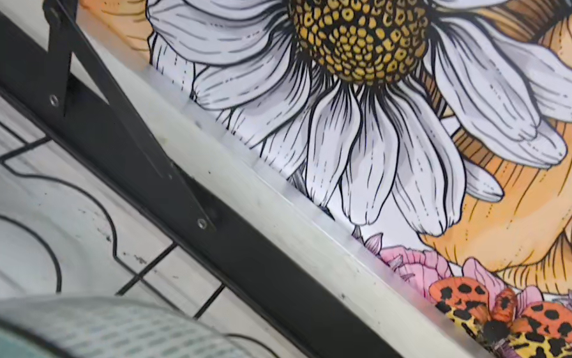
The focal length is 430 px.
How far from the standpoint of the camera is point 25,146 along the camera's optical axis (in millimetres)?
261

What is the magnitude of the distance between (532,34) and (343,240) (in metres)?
0.207

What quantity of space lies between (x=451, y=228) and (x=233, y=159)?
7.51 inches

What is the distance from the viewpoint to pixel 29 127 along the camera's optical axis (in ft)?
0.890

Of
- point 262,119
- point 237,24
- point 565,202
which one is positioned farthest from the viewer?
point 262,119

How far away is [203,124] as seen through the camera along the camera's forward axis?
15.88 inches

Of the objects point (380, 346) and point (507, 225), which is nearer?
point (380, 346)

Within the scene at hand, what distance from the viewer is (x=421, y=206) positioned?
0.355m

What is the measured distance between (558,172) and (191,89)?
1.020ft

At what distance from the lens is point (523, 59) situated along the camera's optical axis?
0.913ft

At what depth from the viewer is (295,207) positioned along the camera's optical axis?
37.6 cm

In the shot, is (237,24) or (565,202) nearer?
(565,202)

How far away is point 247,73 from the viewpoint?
381 mm

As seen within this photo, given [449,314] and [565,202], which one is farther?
[449,314]

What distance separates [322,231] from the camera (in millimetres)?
364

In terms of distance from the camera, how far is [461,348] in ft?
1.122

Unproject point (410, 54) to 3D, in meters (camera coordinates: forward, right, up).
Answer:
(0.311, 0.090, 0.079)

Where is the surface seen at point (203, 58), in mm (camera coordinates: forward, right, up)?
(395, -65, 89)

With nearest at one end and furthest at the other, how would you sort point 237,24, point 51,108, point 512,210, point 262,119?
point 51,108, point 512,210, point 237,24, point 262,119

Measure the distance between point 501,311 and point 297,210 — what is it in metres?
0.206

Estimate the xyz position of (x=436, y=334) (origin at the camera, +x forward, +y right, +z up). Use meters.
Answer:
(0.339, 0.129, -0.125)

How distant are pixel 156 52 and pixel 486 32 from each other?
27.5cm

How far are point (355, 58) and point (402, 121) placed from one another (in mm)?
55
